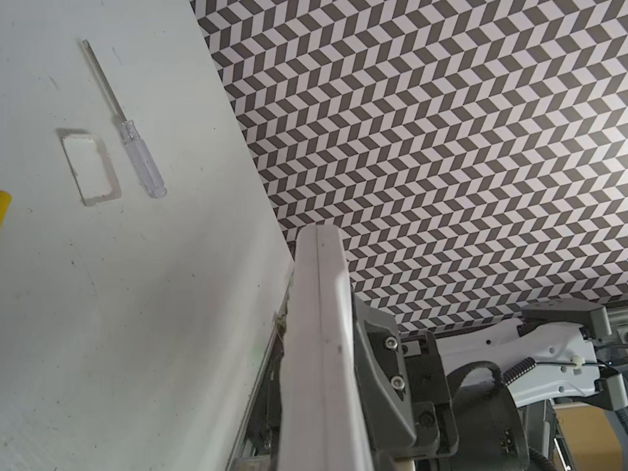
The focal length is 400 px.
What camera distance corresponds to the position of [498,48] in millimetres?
626

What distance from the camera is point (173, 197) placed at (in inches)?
18.17

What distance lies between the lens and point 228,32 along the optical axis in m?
0.67

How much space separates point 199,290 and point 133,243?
107mm

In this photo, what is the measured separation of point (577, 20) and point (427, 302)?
0.52 metres

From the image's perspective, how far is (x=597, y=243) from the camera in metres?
0.75

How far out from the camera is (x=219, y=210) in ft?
1.82

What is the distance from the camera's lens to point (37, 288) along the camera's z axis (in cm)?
28.5

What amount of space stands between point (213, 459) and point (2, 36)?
0.40 meters

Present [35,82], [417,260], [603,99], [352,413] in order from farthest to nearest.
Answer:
1. [417,260]
2. [603,99]
3. [35,82]
4. [352,413]

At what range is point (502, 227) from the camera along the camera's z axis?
2.492 feet

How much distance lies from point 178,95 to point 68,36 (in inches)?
6.31

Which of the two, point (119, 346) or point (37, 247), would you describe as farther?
point (119, 346)

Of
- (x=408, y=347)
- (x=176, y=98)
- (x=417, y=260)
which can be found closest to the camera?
(x=408, y=347)

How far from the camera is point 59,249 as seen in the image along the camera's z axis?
12.17 inches

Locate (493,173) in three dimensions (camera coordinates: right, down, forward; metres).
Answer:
(0.318, -0.102, 0.716)

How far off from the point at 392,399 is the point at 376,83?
580 millimetres

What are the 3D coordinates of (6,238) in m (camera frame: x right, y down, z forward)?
(-0.206, 0.003, 0.274)

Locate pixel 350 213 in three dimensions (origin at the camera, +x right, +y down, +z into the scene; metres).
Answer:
(0.075, -0.036, 0.792)

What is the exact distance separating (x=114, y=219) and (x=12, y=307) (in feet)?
0.39

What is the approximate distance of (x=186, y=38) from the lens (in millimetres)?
571

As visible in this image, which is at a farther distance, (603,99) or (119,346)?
(603,99)

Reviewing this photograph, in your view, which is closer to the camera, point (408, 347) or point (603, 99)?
point (408, 347)
